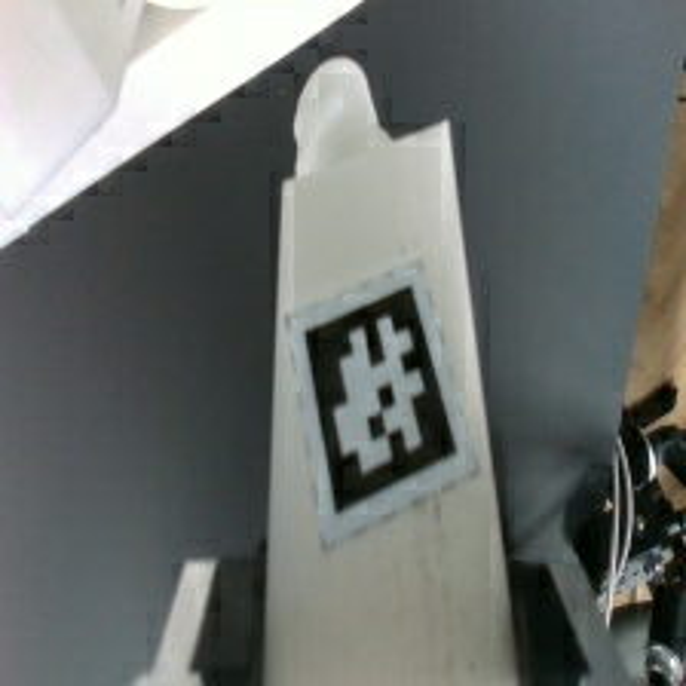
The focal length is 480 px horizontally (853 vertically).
### Say whether the spot at pixel (120, 595) is located less than 50 centimetres from the camera that shot this. Yes or no?
Yes

### Is the spot at pixel (298, 32) in excess of 28 centimetres from the lens? Yes or no?
No

### Estimate the true distance between the spot at pixel (512, 546) and the spot at pixel (84, 304).
Somewhere around 41.3 centimetres.

### Identify the one closer to the camera: the spot at pixel (7, 59) or the spot at pixel (482, 96).
The nearer one is the spot at pixel (7, 59).

### Give me the range from the camera to the spot at pixel (84, 304).
Around 25.4 centimetres.

### Give me the depth of the spot at pixel (512, 546).
The spot at pixel (512, 546) sits about 49.7 centimetres away.

### Could you estimate how far the spot at pixel (65, 359) is from the camera?
26.6 centimetres or so.

